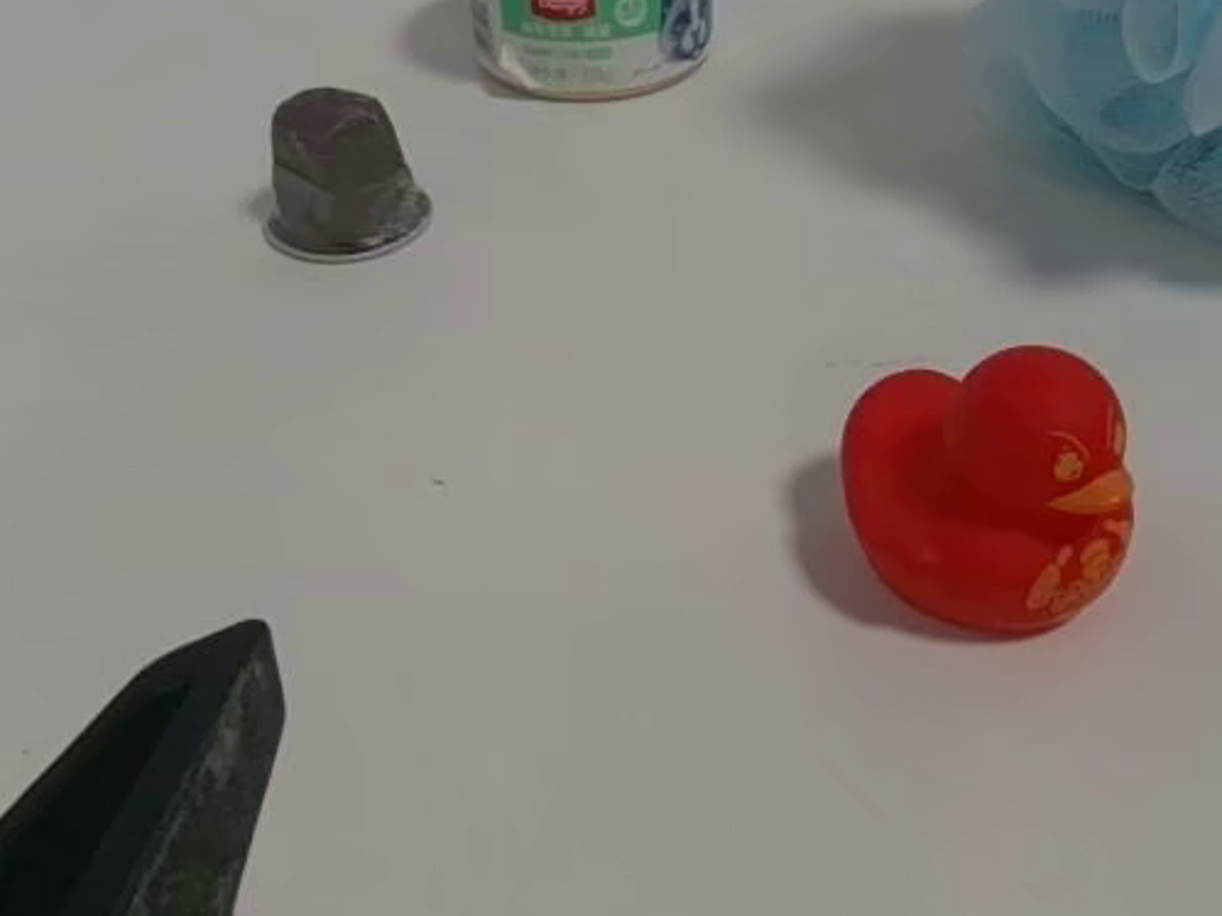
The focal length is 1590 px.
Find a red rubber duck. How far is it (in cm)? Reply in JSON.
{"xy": [983, 469], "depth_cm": 23.4}
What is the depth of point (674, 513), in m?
0.278
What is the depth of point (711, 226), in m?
0.345
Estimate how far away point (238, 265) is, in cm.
34.2
